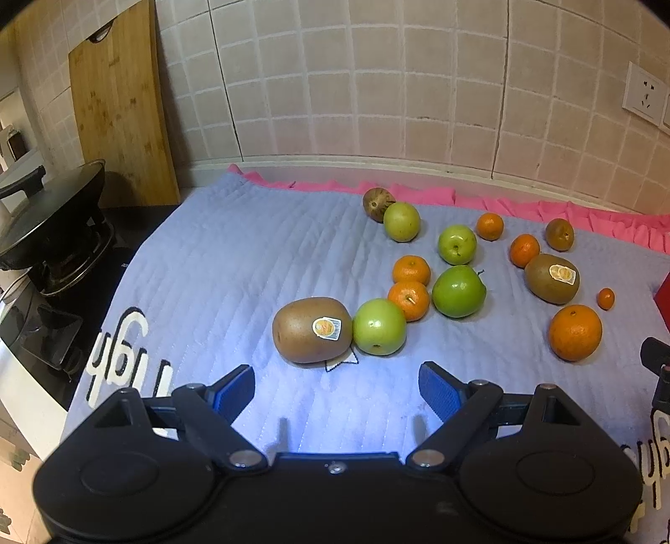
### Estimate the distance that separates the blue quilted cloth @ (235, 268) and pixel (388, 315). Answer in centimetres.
About 16.6 cm.

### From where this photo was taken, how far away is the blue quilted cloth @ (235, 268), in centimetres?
Approximately 31.8 cm.

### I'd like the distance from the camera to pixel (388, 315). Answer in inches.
It's roughly 10.5 in from the lens.

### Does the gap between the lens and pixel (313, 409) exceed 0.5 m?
No

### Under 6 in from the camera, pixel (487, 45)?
No

